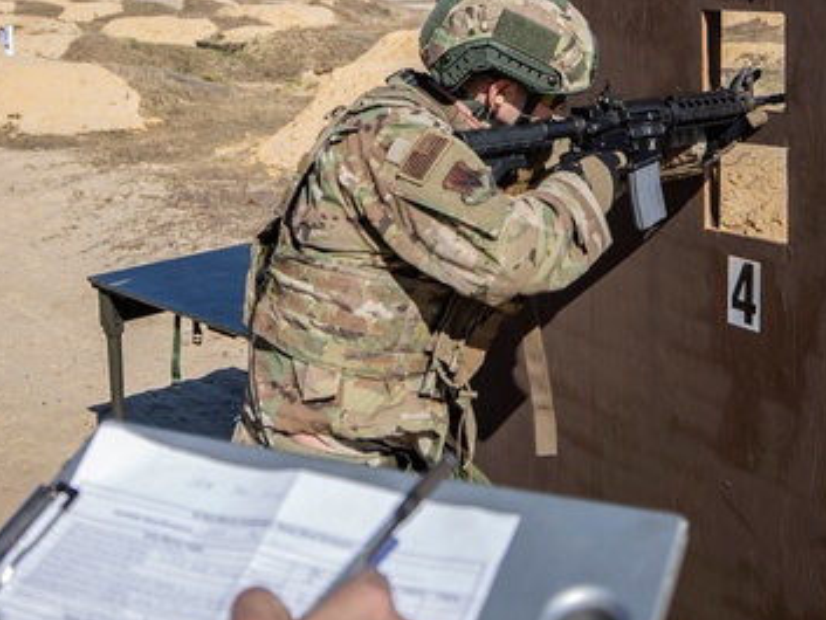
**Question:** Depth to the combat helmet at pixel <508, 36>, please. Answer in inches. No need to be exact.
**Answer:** 100

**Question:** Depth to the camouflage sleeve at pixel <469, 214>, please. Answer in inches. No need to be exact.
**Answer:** 95

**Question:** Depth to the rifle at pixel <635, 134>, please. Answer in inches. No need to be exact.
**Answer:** 103

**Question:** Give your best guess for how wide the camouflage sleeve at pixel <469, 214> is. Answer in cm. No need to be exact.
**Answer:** 19

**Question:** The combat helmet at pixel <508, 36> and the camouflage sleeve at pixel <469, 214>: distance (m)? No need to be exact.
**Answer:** 0.31

